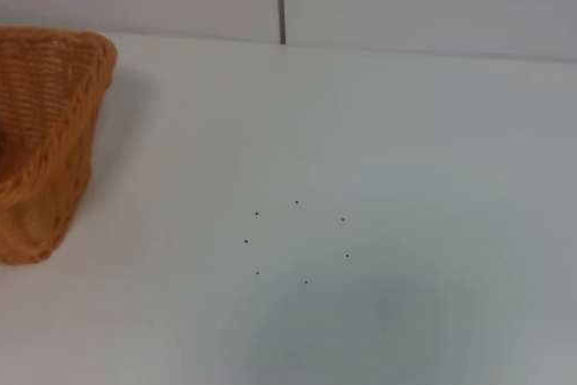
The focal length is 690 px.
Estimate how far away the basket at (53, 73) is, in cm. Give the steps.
Real span ≈ 16.6 cm
Opposite edges: (55, 30), (55, 248)
Span in the image = 248 - 30 = 218 px
Depth = focal length · real span / span in the image = 690 · 16.6 / 218 = 52.5 cm
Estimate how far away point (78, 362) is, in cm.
44.8
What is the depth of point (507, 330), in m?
0.479
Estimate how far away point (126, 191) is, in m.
0.555
